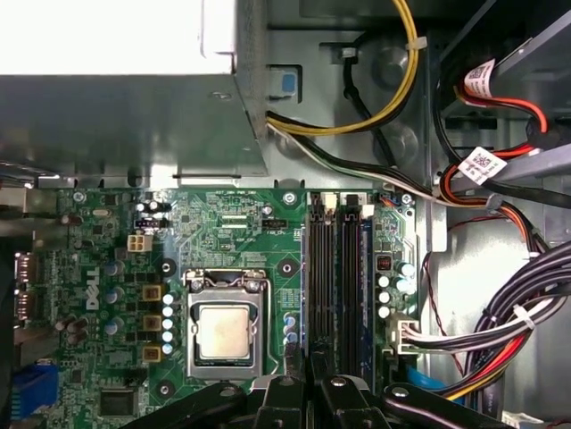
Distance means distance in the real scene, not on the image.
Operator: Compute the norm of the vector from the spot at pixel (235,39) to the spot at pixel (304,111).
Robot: 159 millimetres
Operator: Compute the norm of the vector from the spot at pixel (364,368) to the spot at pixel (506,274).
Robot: 117 millimetres
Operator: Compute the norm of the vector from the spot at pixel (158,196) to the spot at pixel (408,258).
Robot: 161 millimetres
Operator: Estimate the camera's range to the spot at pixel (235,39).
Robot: 82 millimetres
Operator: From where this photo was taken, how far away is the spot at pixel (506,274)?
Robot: 235 millimetres
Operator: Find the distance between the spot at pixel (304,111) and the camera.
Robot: 236 millimetres
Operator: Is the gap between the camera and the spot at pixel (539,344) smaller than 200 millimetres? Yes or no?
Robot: no
